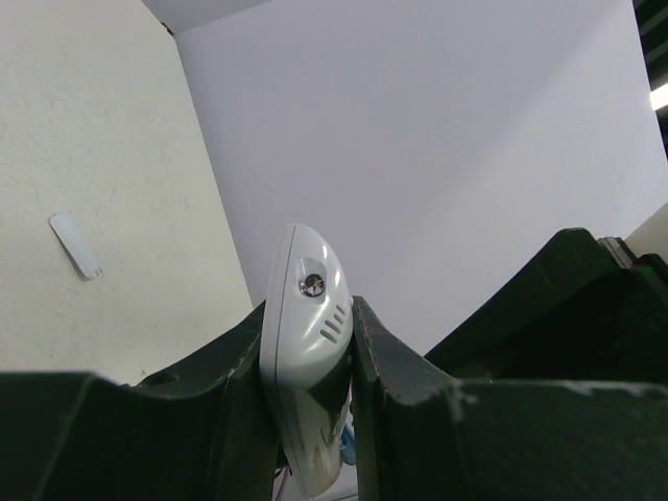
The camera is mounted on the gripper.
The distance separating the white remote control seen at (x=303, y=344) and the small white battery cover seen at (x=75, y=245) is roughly 0.344 meters.
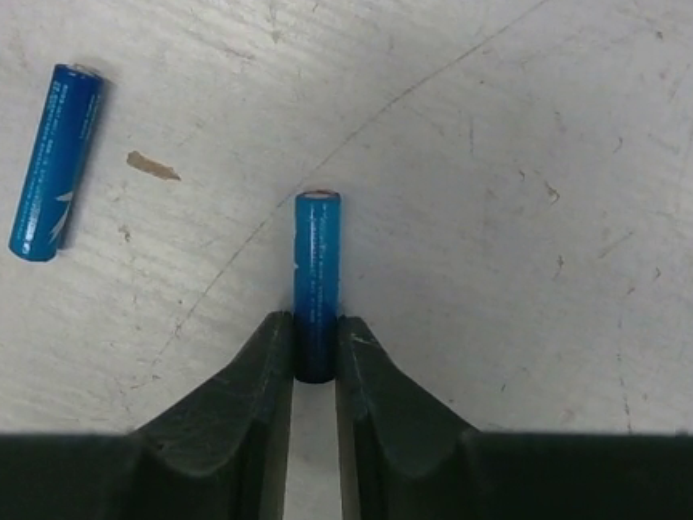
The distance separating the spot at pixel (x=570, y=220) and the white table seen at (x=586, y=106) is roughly 0.026 meters.
